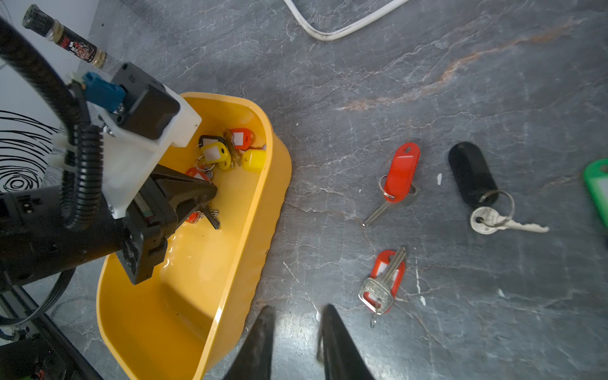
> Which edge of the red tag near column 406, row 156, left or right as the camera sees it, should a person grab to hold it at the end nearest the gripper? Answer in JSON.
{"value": "left"}
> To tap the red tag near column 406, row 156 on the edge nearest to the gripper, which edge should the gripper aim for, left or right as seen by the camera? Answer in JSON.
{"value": "left"}
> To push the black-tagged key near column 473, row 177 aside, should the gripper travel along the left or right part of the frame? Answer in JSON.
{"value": "right"}
